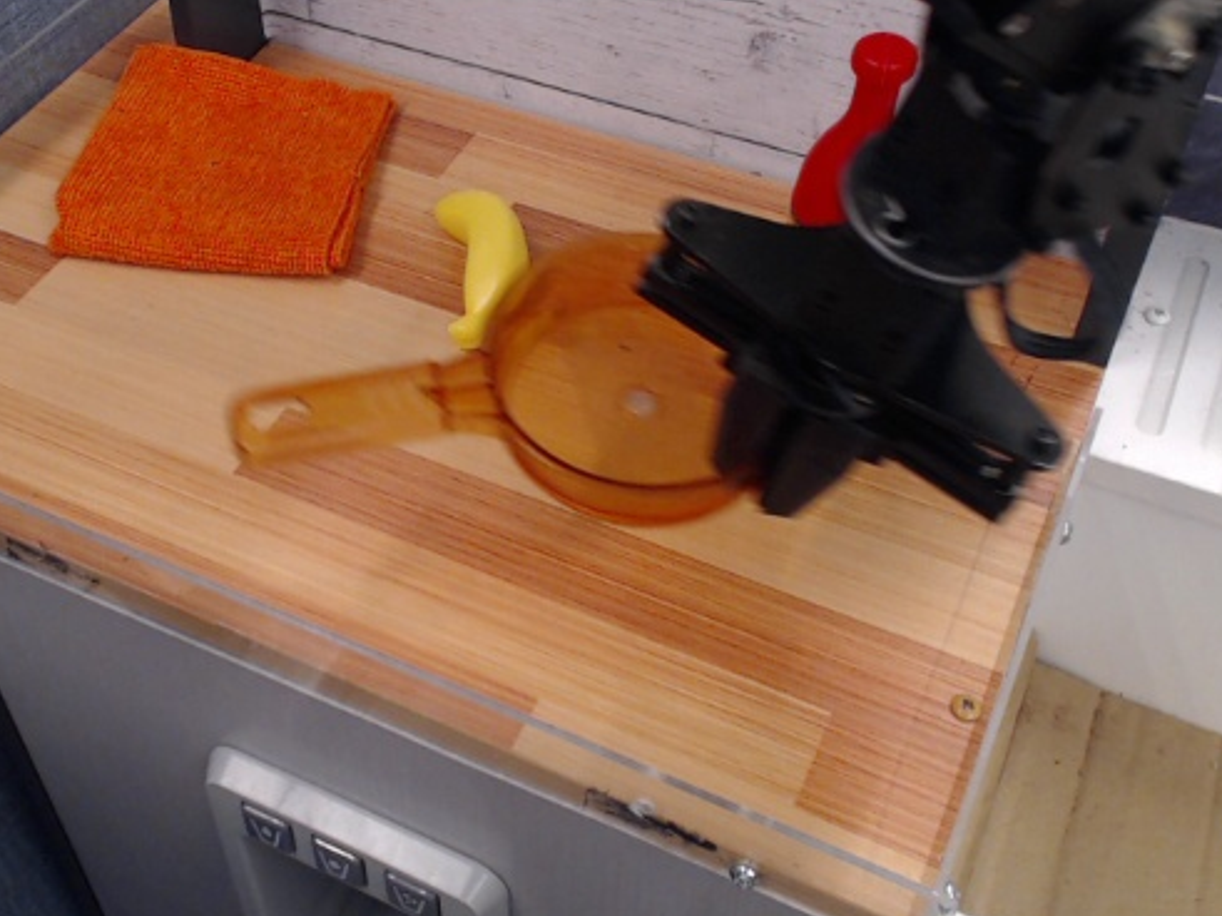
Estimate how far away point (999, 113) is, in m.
0.273
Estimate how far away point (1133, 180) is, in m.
0.280
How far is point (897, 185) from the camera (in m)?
0.299
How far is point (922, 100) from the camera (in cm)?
28.5
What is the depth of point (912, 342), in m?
0.321
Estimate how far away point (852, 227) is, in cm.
30.1
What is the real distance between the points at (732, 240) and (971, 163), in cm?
8.0
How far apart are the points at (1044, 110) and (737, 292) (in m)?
0.103
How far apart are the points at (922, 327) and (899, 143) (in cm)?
4.2
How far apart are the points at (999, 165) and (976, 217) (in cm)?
1.5
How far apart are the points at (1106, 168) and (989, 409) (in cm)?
7.9
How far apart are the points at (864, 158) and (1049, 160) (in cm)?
5.2
